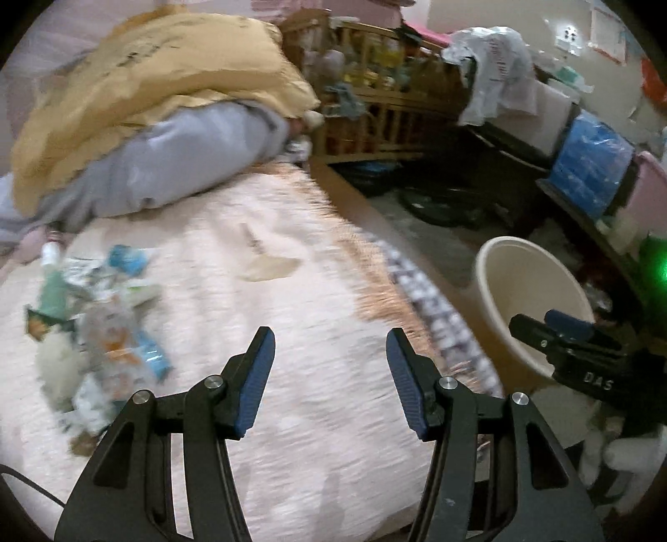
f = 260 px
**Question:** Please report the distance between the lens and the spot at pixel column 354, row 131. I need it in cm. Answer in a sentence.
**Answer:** The spot at pixel column 354, row 131 sits about 96.7 centimetres away.

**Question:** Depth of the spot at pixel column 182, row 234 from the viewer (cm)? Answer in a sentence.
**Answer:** The camera is 32.0 centimetres from the spot at pixel column 182, row 234.

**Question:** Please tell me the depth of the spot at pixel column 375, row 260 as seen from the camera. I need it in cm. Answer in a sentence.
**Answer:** I'd say 26.9 centimetres.

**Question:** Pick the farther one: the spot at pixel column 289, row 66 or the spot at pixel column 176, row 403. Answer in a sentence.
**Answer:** That would be the spot at pixel column 289, row 66.

